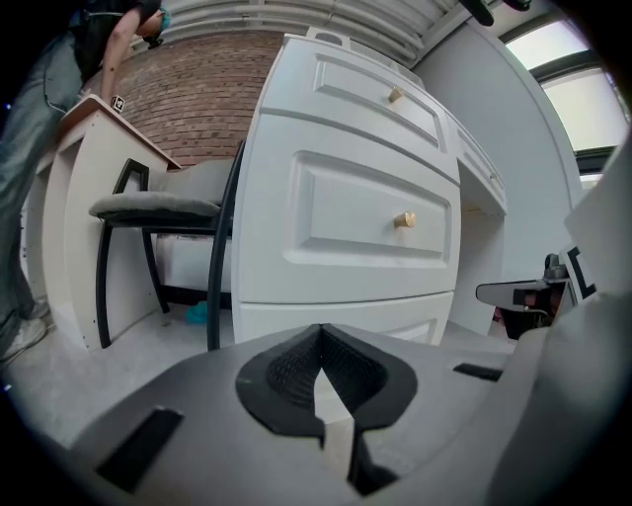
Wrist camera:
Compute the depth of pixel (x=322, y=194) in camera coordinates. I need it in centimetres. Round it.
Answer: approximately 16 centimetres
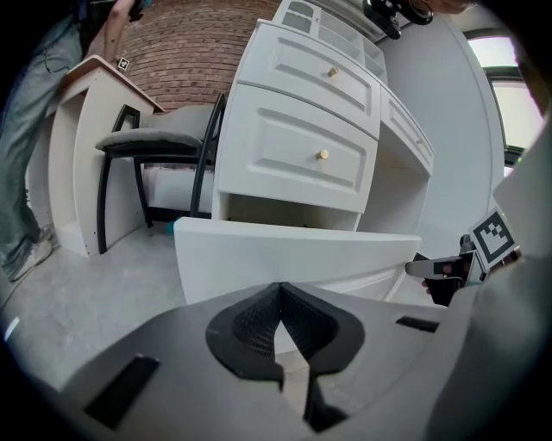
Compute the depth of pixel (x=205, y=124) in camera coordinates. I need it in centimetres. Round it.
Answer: approximately 56 centimetres
